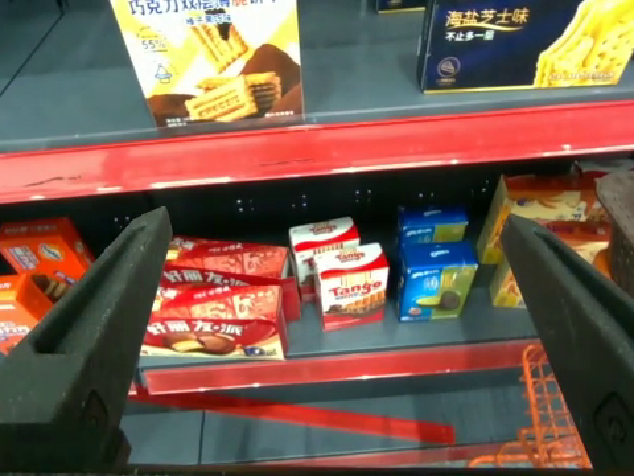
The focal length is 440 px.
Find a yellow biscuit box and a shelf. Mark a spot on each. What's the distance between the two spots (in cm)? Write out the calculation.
Yellow biscuit box: pixel (205, 53), depth ≈ 28.2 cm
Shelf: pixel (283, 151), depth ≈ 33.3 cm
Difference in the image plane ≈ 7.2 cm
Depth difference = 33.3 - 28.2 = 5.1 cm
Straight-line distance = √(difference in the image plane² + depth difference²) = √(7.2² + 5.1²) = 8.8 cm
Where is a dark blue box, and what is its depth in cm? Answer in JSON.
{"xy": [522, 39], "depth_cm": 31.9}
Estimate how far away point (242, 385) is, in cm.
66.8
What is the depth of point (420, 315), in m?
0.647
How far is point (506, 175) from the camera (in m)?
0.717
